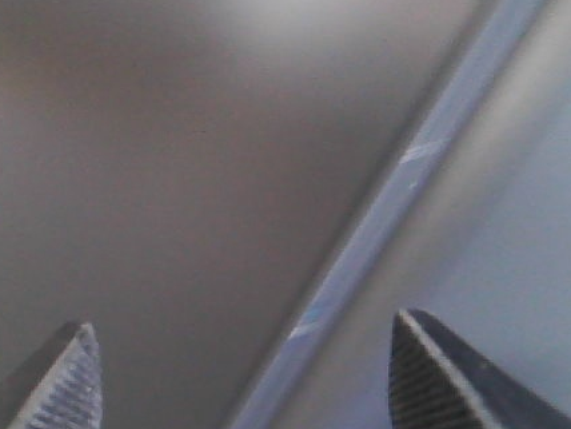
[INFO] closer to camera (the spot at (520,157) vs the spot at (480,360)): The spot at (480,360).
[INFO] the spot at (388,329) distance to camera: 23.2 cm.
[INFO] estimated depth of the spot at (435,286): 23.2 cm.
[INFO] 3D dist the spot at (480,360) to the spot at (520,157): 13.0 cm.
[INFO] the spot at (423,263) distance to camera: 22.9 cm.
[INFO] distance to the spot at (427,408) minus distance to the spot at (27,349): -20.6 cm.
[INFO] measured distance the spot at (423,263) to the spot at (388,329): 2.6 cm.
